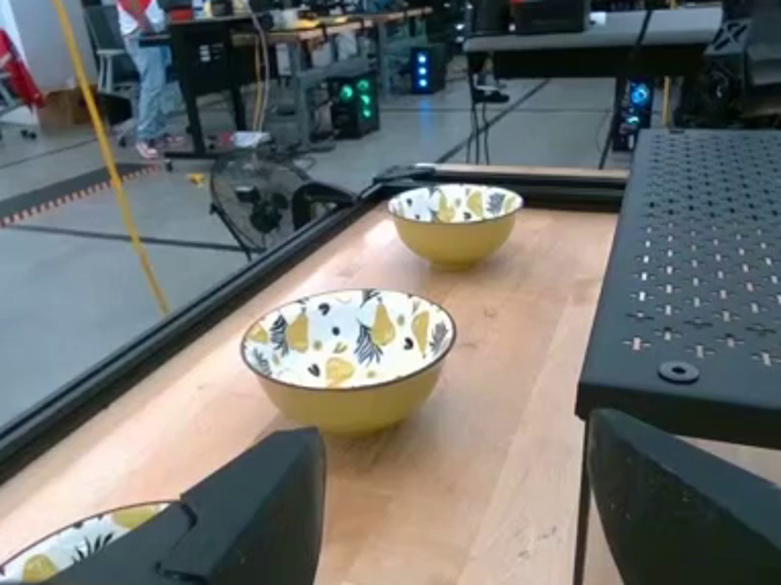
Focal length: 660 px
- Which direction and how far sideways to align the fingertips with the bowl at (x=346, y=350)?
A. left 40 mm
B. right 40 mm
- A
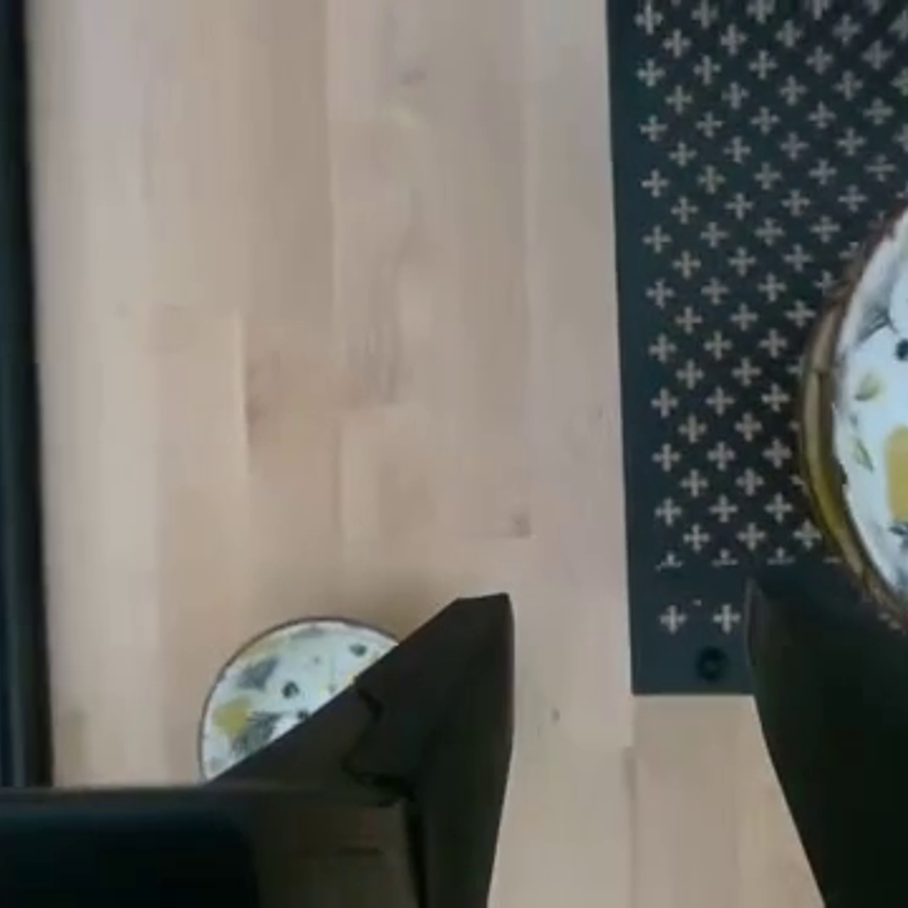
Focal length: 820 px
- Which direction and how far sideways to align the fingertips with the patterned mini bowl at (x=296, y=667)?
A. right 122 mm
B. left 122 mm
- B
